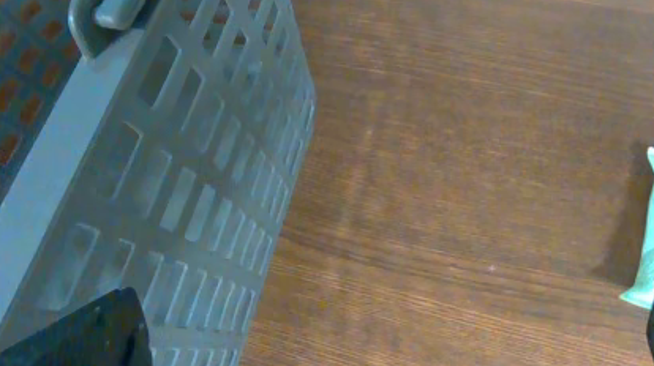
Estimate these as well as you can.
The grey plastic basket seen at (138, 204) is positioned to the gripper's left.
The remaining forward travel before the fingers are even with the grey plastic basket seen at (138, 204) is 3.5 inches.
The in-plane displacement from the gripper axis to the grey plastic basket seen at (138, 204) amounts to 3.8 inches to the left and 1.4 inches down.
